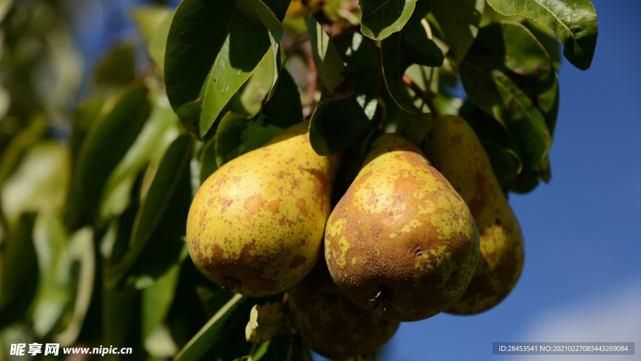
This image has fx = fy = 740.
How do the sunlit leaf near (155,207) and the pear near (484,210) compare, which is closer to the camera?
pear
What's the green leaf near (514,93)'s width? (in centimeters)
4
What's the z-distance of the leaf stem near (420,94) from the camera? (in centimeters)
34
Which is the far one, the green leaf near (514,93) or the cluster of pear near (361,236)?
green leaf
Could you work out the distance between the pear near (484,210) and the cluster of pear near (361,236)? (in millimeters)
69
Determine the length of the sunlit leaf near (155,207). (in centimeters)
8
